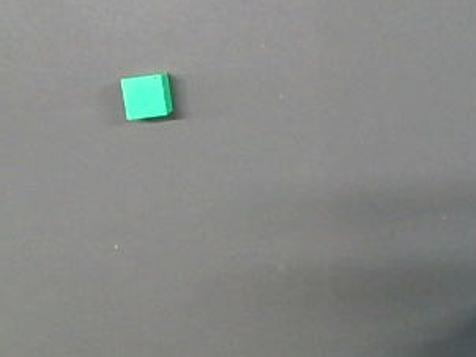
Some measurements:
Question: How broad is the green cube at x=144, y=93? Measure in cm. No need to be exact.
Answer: 4cm.

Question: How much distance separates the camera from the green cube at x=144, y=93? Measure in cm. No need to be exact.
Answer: 52cm.

